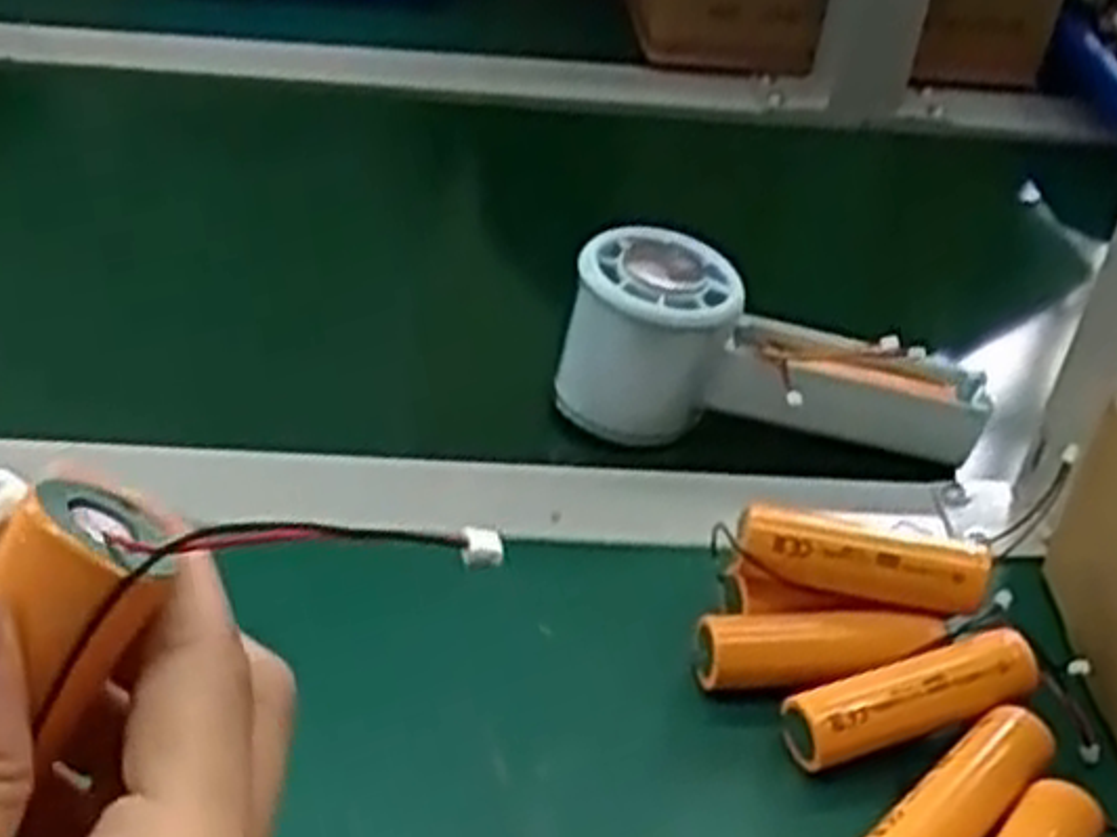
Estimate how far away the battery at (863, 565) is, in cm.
44.3
